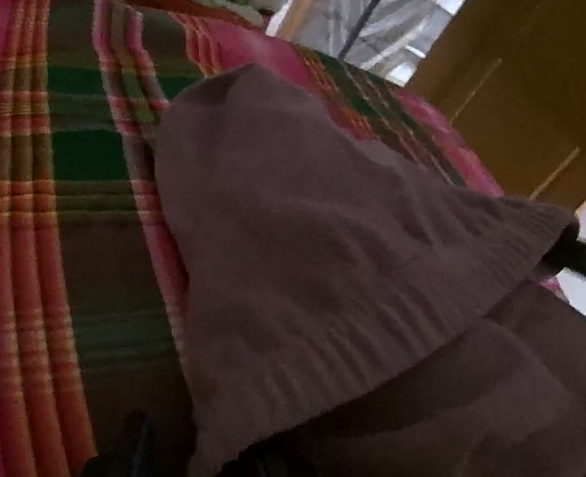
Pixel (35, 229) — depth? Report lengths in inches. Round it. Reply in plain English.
Roughly 6 inches.
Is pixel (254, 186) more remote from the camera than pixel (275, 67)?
No
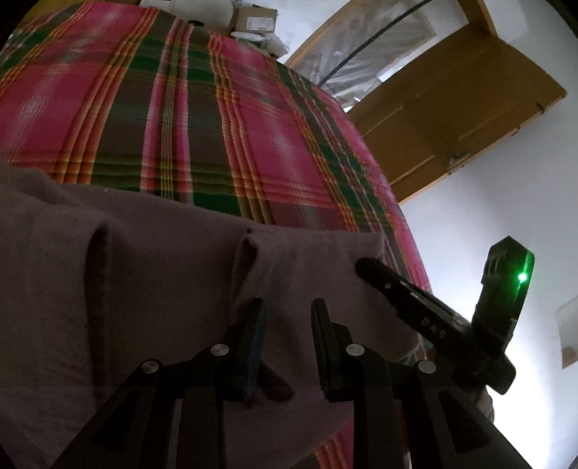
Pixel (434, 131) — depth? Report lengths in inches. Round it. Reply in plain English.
Roughly 45 inches.
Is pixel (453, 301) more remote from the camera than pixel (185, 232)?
Yes
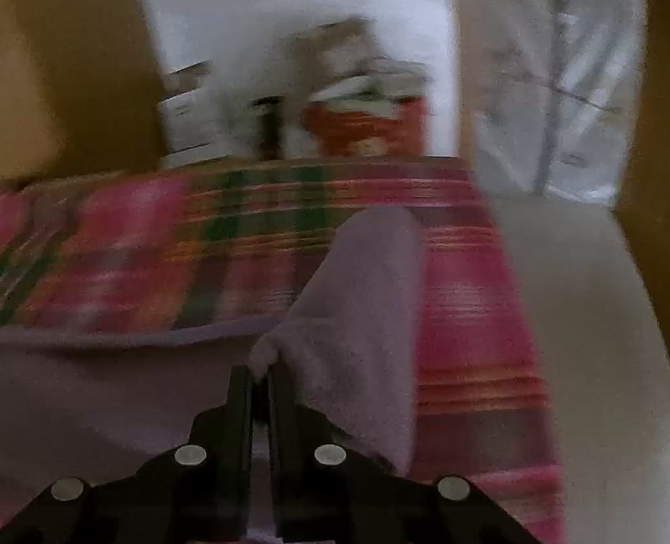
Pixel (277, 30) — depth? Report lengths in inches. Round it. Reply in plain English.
Roughly 40 inches.
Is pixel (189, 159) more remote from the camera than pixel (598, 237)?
No
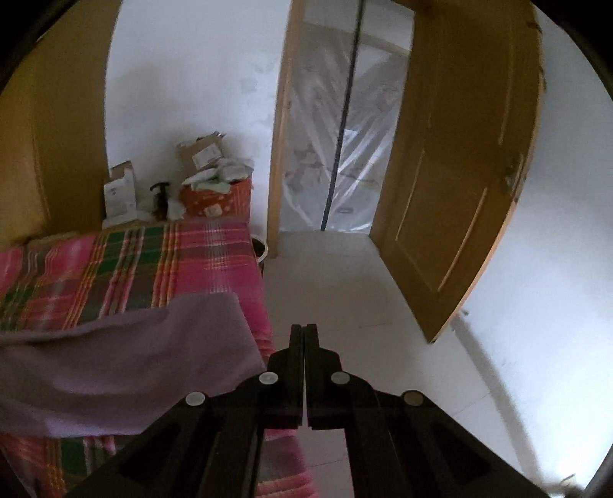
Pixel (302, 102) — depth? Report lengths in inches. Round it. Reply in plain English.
Roughly 45 inches.
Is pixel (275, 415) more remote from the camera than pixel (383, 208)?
No
